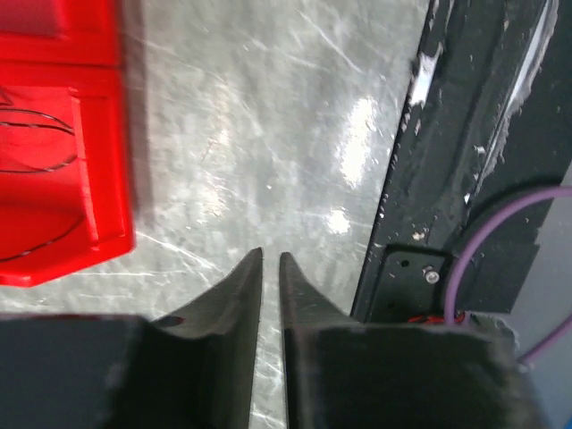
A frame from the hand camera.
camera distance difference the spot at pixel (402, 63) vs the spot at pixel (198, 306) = 13 centimeters
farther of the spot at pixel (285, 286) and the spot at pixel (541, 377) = The spot at pixel (541, 377)
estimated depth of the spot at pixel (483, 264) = 27 centimeters
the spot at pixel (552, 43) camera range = 21 centimeters
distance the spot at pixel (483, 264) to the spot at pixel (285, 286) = 23 centimeters
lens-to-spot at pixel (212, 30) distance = 21 centimeters
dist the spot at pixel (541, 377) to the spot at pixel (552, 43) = 28 centimeters
